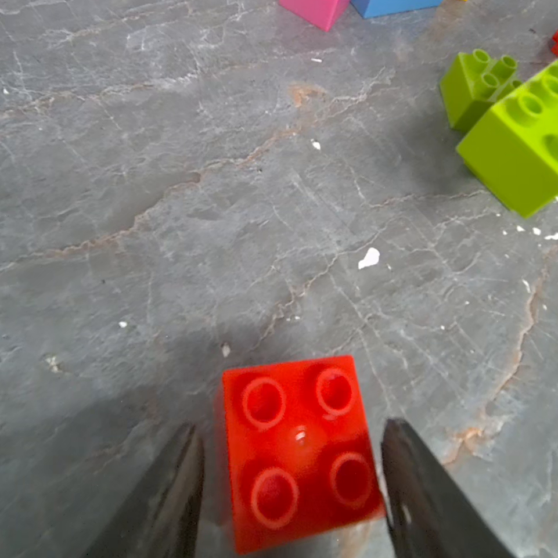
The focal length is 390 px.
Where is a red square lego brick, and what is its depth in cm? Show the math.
Location: (303, 483)
Edge pixels: (229, 462), (370, 445)
Size in pixels = √((370 − 229)² + (462 − 445)²) = 142 px
Real size ≈ 3.0 cm
Depth = focal length × real size / size in pixels = 390 × 3.0 / 142 = 8.2 cm
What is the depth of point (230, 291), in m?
0.136
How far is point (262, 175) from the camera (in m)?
0.161
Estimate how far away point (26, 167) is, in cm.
13.9
